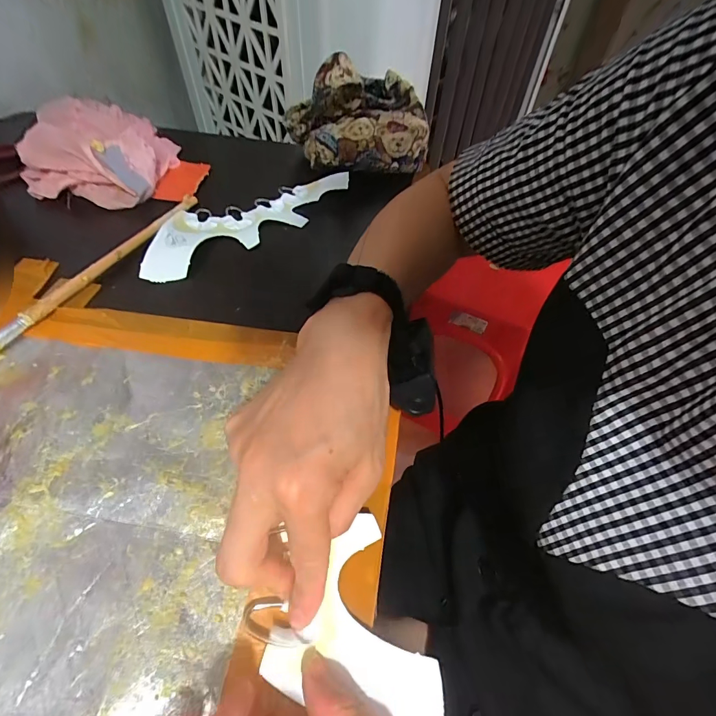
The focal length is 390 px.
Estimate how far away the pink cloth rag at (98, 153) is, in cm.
43.8
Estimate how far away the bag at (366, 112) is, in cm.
45.1
